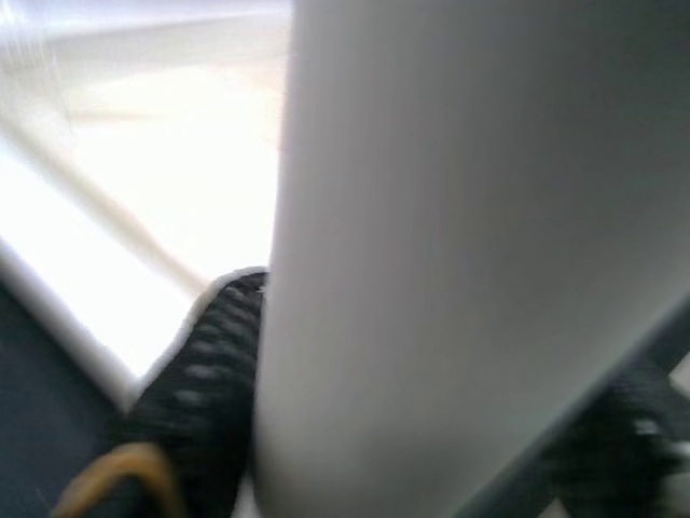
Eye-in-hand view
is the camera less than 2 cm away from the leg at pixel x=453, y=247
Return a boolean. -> False
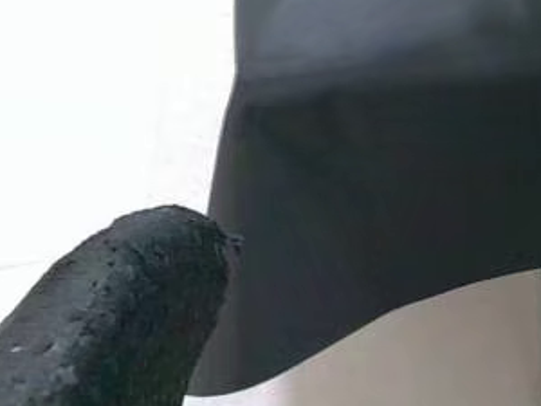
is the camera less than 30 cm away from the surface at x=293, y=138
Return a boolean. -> True
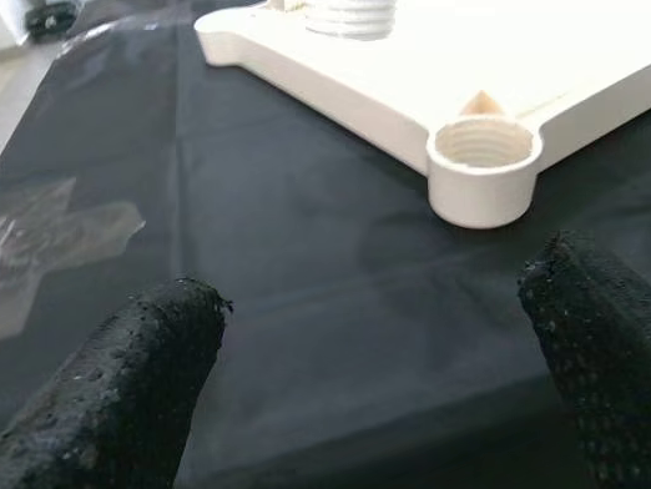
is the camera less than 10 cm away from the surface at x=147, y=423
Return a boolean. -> True
